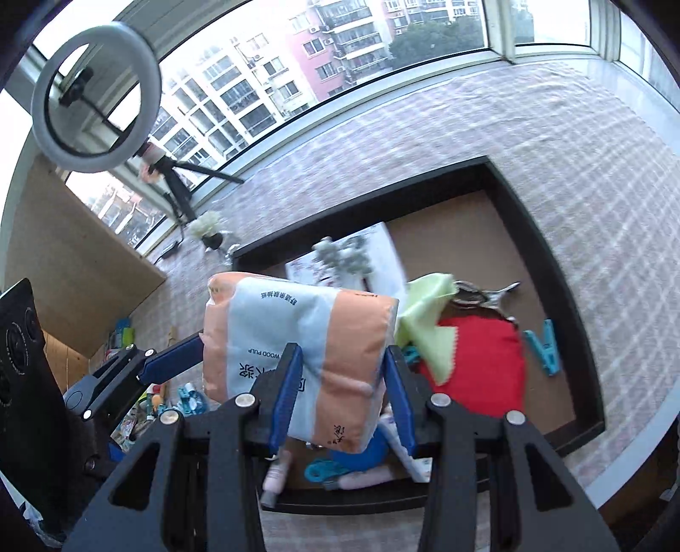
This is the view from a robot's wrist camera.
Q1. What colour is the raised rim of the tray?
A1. The raised rim of the tray is black.

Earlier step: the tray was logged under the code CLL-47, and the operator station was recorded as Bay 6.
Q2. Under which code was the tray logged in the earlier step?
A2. CLL-47

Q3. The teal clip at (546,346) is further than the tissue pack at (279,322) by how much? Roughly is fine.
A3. 69 millimetres.

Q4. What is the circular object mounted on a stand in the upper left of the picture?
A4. A ring light

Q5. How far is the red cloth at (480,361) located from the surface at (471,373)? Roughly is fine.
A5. approx 14 millimetres

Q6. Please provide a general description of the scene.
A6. A gripper holds a wrapped pack with peach and pale blue packaging above a tray of assorted items, including cloths and clips. The tray rests on a checked fabric surface beside large windows. Apartment buildings are visible outside.

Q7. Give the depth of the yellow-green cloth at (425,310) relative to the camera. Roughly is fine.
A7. Somewhere near 202 millimetres.

